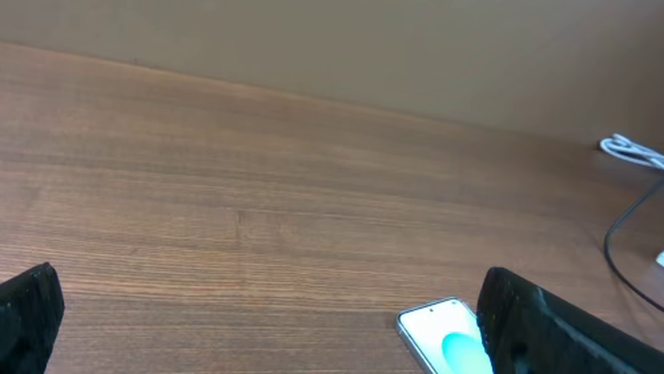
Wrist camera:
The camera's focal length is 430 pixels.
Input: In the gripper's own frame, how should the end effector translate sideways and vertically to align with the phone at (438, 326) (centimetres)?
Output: right: 12.2 centimetres; down: 20.0 centimetres
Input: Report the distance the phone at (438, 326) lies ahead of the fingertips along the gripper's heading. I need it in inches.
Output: 6.2 inches
